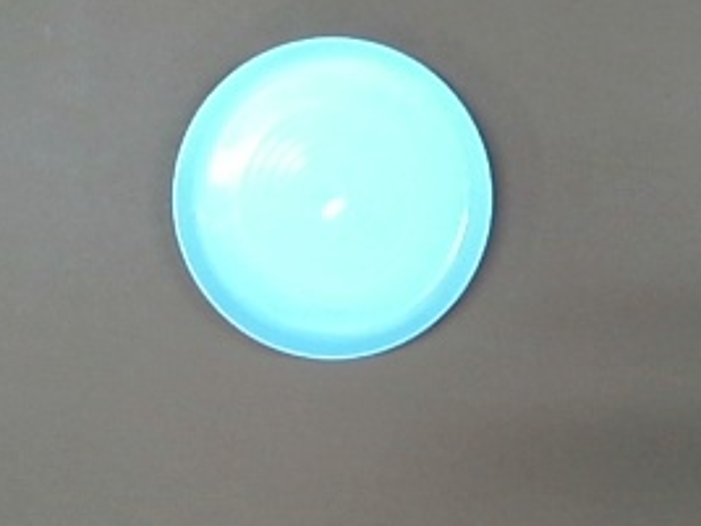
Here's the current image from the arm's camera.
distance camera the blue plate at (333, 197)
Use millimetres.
Approximately 604 mm.
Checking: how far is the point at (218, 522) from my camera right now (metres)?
Approximately 0.620 m.
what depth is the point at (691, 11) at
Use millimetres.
Approximately 588 mm.
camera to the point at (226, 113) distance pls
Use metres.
Approximately 0.600 m.
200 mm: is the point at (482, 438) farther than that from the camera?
Yep.
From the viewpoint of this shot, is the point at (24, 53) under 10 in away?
Nope.
